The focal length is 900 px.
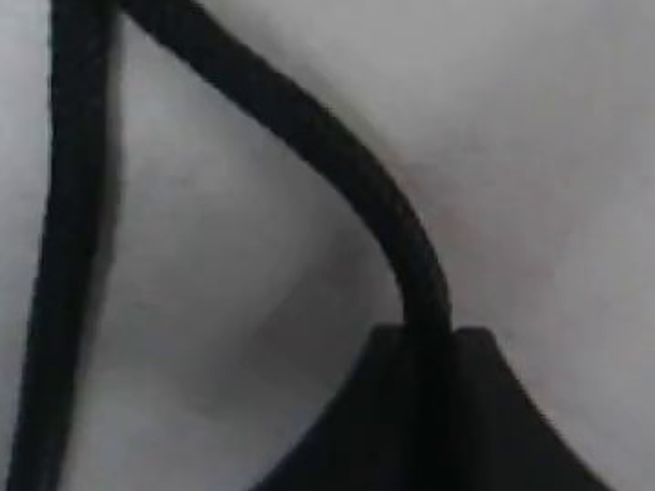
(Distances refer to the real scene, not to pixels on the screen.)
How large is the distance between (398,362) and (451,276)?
24 millimetres

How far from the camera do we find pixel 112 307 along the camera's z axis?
0.125m

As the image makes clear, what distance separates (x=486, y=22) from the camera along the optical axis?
0.118m

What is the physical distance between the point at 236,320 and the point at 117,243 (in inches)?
0.75

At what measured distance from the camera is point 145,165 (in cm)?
12.0

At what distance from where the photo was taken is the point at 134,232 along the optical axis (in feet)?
0.403

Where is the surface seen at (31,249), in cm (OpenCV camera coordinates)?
(-3.8, 0.0, 12.2)

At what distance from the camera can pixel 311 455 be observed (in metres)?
0.087

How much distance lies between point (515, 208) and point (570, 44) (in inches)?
0.95

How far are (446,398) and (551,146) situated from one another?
4.3 centimetres

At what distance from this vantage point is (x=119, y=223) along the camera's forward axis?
0.122 meters

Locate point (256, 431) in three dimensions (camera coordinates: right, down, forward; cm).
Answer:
(-1.0, 2.6, 13.2)

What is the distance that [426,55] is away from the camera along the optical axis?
119 mm

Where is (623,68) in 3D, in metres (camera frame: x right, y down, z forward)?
(0.041, -0.025, 0.121)

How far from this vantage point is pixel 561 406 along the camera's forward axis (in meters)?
0.135

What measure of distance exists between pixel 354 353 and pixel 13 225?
0.049 metres

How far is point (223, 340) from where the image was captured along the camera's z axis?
0.420 ft
